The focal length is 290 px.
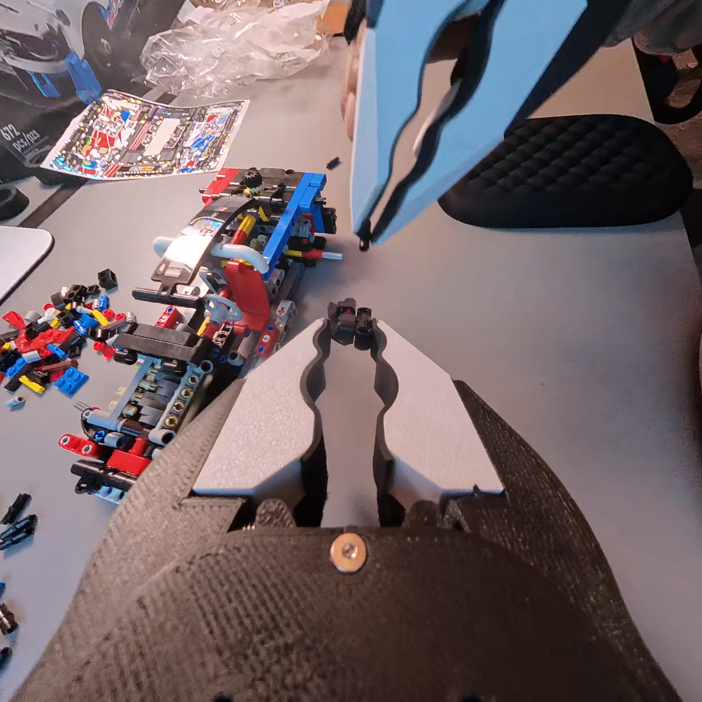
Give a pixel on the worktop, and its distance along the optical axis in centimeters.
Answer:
(532,341), 18.9 centimeters

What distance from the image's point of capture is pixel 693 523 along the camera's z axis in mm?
137

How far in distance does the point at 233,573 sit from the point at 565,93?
48.3cm

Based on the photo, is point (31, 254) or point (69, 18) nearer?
point (31, 254)

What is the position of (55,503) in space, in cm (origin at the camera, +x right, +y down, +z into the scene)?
(-17.5, 9.0, 17.4)

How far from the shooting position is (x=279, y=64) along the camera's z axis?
1.147 ft

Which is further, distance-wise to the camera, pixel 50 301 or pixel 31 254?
pixel 31 254

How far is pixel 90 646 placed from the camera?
0.141 ft

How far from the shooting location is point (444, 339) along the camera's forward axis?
197 millimetres

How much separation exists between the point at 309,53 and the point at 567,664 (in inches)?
22.26

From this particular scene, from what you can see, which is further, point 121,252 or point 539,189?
point 121,252

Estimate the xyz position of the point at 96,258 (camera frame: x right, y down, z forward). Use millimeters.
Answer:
(-240, -87, 277)

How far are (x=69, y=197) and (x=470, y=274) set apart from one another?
439 mm

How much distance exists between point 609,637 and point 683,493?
160mm

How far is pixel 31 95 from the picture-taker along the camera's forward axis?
34.2cm

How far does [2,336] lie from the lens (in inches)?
9.24

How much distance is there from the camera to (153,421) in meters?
0.157

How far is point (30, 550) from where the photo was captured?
0.535 feet
